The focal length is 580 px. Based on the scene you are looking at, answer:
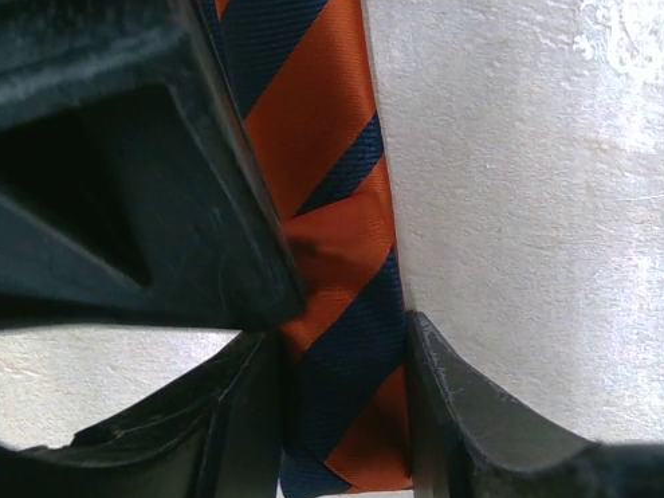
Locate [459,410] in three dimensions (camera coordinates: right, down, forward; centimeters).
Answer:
(1.9, 2.3, 8.4)

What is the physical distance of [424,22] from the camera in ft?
0.45

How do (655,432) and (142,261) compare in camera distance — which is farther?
(655,432)

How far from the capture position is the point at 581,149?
0.14 meters

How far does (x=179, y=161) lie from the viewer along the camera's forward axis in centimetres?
7.6

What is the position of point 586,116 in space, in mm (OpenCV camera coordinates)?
(62, -32, 134)

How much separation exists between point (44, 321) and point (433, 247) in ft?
0.30

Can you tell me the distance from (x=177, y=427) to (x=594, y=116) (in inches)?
4.52

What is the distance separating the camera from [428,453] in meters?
0.10

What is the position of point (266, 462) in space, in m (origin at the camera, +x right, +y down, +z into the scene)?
(-0.013, 0.042, 0.117)

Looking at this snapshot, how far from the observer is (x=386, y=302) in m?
0.14

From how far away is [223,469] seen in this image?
8.5 centimetres

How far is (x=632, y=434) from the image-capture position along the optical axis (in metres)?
0.15

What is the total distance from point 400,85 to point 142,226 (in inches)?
3.20

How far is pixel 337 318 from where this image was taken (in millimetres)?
135

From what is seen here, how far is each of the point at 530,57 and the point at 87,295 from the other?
10.9 cm

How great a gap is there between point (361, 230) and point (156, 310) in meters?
0.05

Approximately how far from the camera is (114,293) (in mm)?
90

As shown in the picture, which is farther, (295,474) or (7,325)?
(295,474)

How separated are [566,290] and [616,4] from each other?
2.75 inches

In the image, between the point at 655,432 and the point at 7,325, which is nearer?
the point at 7,325
